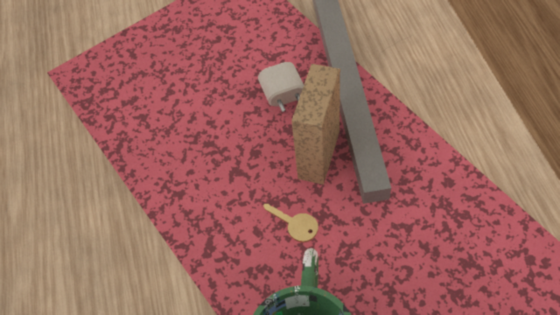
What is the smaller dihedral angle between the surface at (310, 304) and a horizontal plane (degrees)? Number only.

88

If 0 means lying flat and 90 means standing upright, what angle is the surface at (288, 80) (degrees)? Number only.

1

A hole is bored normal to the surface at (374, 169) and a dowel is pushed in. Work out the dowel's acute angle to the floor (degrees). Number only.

90

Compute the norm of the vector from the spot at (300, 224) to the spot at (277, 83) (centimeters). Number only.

15

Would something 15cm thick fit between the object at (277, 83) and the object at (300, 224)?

no

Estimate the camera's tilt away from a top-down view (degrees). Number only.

32

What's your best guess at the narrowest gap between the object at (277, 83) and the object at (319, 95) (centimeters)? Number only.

2

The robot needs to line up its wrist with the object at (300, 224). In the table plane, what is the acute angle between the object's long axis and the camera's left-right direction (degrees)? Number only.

25

